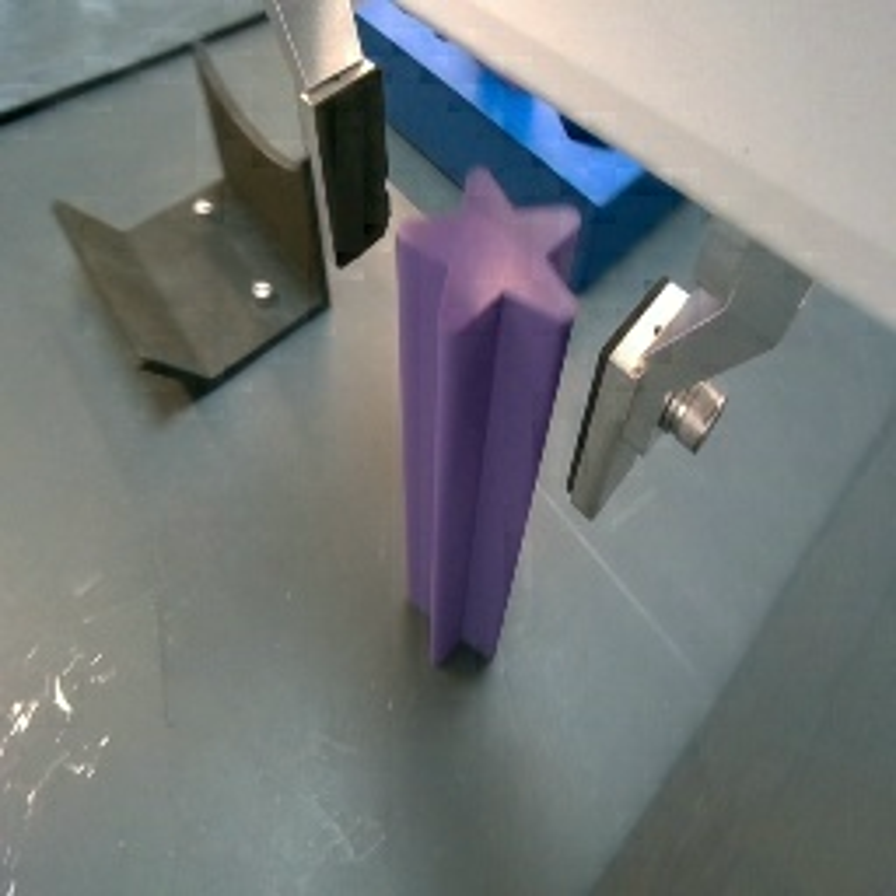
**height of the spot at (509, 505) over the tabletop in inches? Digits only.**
3.6

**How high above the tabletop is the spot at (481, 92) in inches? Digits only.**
1.9

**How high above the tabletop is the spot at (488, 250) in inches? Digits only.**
5.9

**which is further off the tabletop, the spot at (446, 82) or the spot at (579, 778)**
spot at (446, 82)

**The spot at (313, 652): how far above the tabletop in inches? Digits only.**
0.0

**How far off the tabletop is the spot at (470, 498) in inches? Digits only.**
3.5

